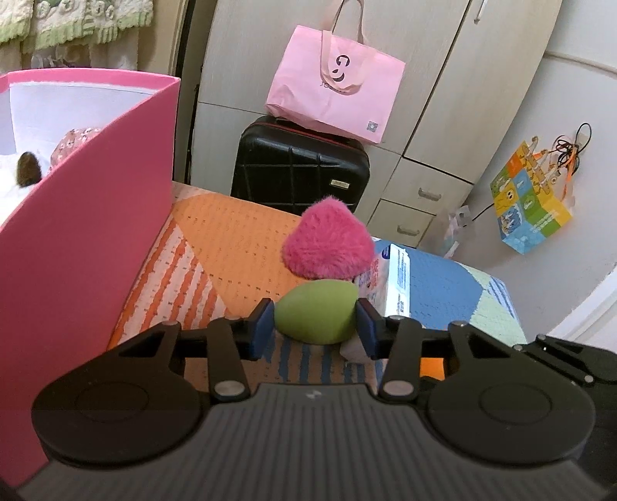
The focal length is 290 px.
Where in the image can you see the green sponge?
(316,311)

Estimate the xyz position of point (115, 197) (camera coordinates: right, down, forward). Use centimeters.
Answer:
(-9.3, -1.9, 11.3)

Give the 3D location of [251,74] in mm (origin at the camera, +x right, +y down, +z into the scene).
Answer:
(-181, -484, 745)

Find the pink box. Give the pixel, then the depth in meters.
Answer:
(89, 216), 0.091 meters

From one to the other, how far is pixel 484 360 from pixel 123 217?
165 millimetres

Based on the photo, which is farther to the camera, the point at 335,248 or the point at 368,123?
the point at 368,123

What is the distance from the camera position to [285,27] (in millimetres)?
649

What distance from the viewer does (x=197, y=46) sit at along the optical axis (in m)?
0.84

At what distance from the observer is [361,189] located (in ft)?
2.48

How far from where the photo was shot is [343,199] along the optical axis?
76.2cm

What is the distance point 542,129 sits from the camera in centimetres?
66.1

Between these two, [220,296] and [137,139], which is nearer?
[137,139]

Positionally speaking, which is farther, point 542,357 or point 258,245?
point 258,245

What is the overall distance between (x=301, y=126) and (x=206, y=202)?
0.58 m

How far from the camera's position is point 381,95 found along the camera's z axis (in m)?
0.67

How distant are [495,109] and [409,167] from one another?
0.40m

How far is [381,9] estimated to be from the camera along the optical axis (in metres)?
0.60

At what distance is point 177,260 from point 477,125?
39.82 inches

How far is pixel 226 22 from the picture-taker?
0.63 meters
